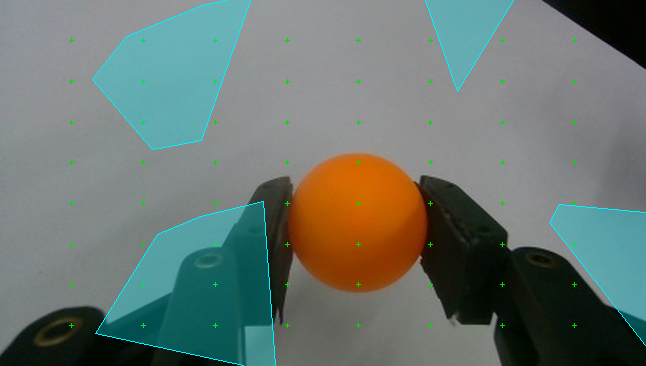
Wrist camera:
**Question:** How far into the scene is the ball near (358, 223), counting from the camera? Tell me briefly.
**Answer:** Approximately 7.0 cm.

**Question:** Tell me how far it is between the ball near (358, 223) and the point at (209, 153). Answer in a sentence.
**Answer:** The distance is about 12.1 cm.

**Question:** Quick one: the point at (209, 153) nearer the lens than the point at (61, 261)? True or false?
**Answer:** false

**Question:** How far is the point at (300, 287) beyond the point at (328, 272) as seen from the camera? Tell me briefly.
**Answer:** 7.0 cm.

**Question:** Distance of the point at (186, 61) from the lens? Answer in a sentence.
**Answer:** The camera is 19.3 cm from the point at (186, 61).

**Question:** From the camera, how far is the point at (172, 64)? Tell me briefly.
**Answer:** 18.9 cm or so.

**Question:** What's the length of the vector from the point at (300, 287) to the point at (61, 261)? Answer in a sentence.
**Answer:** It comes to 9.7 cm.

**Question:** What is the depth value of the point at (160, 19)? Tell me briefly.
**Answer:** Depth: 20.4 cm.

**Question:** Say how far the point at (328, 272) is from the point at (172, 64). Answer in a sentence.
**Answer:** They're about 16.7 cm apart.

